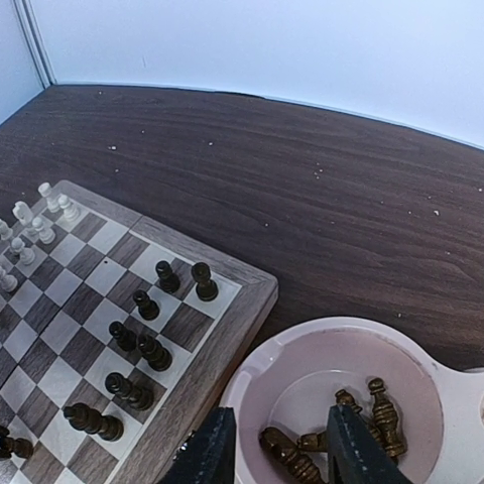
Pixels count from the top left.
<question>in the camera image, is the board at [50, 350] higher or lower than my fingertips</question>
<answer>Higher.</answer>
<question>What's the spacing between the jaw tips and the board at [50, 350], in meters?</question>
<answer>0.219 m.</answer>
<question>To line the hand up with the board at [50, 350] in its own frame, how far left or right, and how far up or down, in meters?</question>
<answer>Left by 0.178 m; down by 0.079 m.</answer>
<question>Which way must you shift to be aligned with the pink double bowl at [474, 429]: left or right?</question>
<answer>Right.</answer>
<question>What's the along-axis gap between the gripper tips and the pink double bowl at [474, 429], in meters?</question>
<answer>0.039 m.</answer>
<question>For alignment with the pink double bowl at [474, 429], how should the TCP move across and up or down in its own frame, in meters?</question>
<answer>Right by 0.118 m; down by 0.082 m.</answer>
